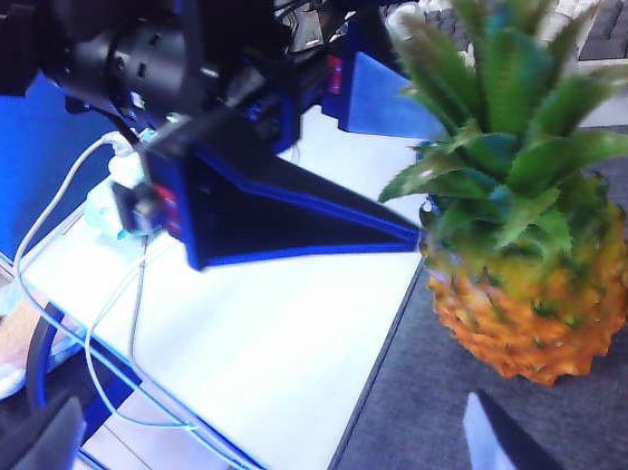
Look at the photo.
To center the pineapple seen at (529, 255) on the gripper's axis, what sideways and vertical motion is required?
9.2 centimetres right, 4.6 centimetres down
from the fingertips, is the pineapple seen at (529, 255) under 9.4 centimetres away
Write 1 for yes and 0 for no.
0
